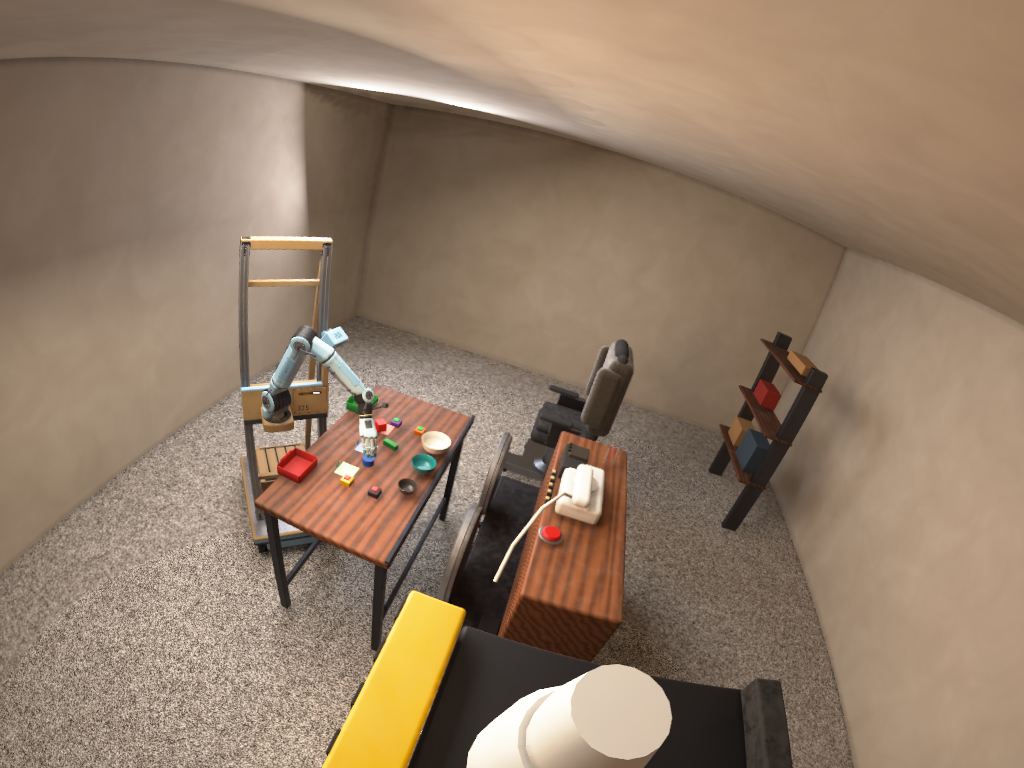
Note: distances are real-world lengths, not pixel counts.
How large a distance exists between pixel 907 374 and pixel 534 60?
11.389ft

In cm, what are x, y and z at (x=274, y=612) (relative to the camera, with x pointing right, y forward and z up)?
(-127.6, 203.1, -122.8)

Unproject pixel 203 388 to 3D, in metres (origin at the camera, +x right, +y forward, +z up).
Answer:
(-2.498, 3.145, -0.036)

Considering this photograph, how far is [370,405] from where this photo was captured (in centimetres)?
199.9

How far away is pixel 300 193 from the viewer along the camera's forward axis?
3568mm

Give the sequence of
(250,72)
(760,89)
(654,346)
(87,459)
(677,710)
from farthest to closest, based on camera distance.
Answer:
(654,346)
(250,72)
(87,459)
(760,89)
(677,710)

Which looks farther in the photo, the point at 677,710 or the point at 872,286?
the point at 872,286

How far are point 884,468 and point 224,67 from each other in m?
5.470

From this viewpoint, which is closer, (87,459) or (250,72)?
(87,459)

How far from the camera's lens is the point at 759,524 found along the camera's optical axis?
3.760 meters

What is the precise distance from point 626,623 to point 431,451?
1.653 metres

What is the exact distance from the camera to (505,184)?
4563 millimetres

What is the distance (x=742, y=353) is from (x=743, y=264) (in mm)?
1017

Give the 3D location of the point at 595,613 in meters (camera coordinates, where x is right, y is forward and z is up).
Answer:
(0.305, 1.518, -0.838)

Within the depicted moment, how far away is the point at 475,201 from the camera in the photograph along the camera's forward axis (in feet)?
15.439

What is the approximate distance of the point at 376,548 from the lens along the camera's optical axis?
1675 mm

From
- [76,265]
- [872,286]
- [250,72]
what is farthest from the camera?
[872,286]

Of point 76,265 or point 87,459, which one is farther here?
point 87,459

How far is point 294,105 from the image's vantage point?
2958 millimetres

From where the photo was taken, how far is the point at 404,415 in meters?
2.520

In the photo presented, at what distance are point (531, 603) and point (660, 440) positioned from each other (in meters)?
3.524

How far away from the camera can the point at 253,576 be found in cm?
217.4

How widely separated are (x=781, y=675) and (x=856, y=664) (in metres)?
0.592
